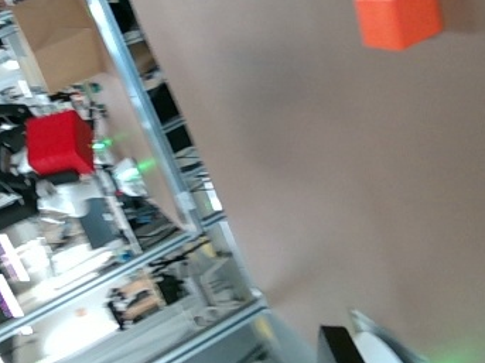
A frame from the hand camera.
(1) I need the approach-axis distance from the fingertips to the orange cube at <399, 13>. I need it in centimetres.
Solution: Approximately 30.8 centimetres.
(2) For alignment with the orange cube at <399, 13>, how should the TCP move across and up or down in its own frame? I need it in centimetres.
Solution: Right 18.3 centimetres; up 12.8 centimetres.
